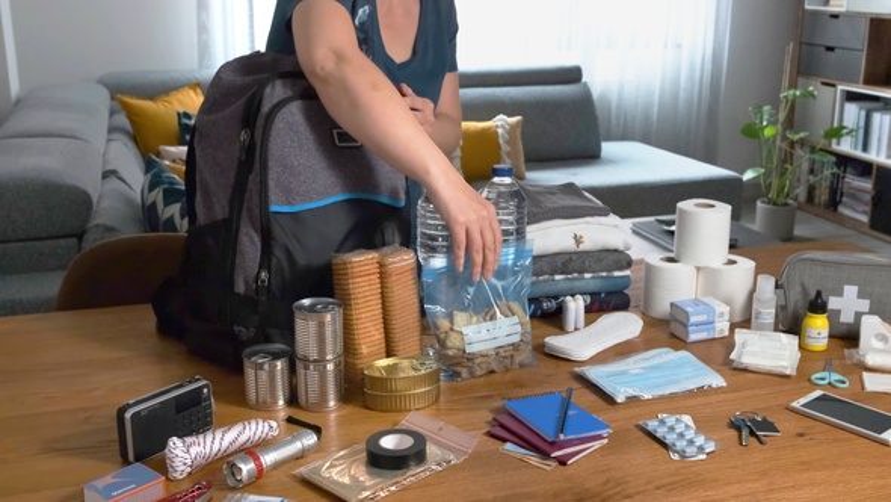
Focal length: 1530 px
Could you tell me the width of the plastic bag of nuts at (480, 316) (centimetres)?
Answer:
18.2
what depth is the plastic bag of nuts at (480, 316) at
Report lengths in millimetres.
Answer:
1913
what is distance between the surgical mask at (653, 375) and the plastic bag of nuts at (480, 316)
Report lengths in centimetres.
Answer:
22.6
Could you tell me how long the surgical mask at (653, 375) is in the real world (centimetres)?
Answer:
17.4
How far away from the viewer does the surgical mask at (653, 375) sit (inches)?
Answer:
74.8
